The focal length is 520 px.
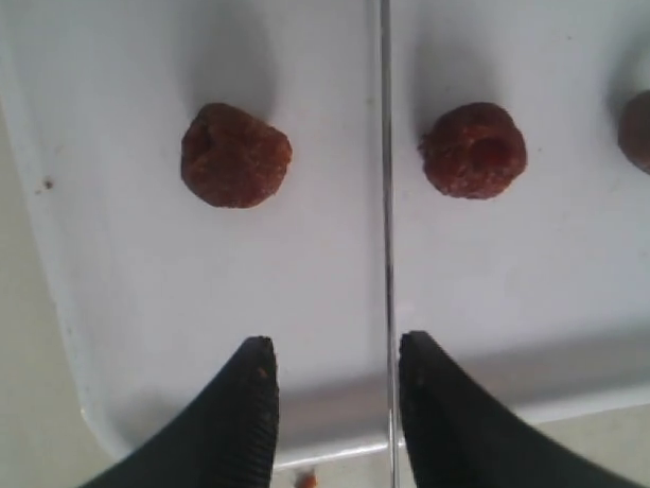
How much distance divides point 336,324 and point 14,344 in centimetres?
10.1

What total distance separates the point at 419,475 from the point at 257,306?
7.4 cm

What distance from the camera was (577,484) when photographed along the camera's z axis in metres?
0.063

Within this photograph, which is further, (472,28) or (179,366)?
(179,366)

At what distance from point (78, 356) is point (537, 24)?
0.165 m

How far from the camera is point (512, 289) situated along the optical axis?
158mm

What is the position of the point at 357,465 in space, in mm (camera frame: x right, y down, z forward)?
(11, 71, 172)

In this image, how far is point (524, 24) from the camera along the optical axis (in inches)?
5.72

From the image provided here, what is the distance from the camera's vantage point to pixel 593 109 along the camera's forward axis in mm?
148

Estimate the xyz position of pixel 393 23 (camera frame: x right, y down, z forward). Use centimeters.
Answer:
(1.9, -6.2, 14.6)

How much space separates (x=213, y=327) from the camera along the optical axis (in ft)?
0.536

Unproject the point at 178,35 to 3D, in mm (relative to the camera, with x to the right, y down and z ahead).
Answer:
(-42, -60, 149)

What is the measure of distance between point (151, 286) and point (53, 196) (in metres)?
0.038

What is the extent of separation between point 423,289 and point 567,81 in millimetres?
72

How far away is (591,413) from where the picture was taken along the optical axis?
15.7 cm

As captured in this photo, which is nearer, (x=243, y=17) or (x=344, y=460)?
(x=243, y=17)

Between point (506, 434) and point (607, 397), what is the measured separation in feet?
0.324

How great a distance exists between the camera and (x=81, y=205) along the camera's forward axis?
0.157 metres

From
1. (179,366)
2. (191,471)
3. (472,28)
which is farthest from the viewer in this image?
(179,366)

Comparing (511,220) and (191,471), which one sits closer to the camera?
(191,471)

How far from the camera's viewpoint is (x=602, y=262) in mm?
156

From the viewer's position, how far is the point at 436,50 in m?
0.147

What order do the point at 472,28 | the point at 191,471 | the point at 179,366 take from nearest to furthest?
1. the point at 191,471
2. the point at 472,28
3. the point at 179,366
